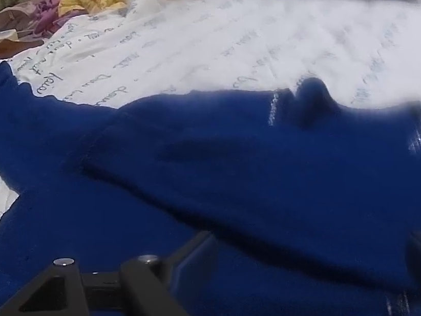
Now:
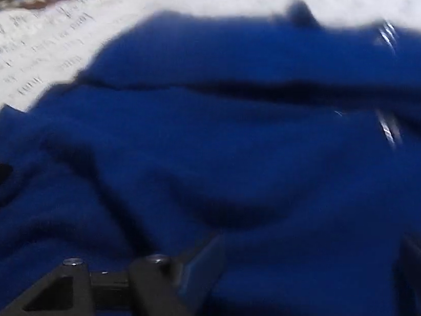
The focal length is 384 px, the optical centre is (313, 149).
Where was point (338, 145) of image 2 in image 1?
out of view
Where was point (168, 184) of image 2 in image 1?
out of view
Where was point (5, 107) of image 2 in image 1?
out of view
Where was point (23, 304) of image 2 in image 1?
on the gripper
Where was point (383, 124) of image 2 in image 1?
out of view
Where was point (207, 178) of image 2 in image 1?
out of view
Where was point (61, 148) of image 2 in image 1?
out of view
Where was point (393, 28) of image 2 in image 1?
out of view
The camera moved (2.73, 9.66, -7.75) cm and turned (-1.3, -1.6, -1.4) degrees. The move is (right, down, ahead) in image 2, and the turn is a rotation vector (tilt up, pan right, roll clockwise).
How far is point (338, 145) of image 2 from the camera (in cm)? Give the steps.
In image 1: out of view, so can't triangulate
Depth by eye ≈ 22.6 cm
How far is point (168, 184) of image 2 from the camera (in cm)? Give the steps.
In image 1: out of view, so can't triangulate
Depth by eye ≈ 19.0 cm
